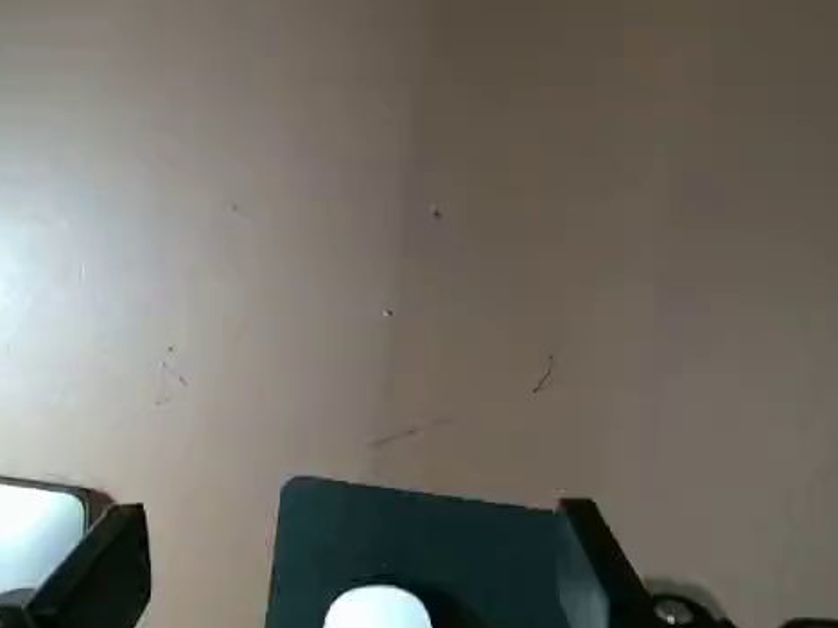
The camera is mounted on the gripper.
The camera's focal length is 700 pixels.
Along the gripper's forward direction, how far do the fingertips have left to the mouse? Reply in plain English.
The gripper's remaining advance to be level with the mouse is 6.6 inches.
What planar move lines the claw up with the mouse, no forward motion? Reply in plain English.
For the TCP to aim directly at the mouse, the required in-plane correction is 0.0 inches to the right and 5.7 inches down.
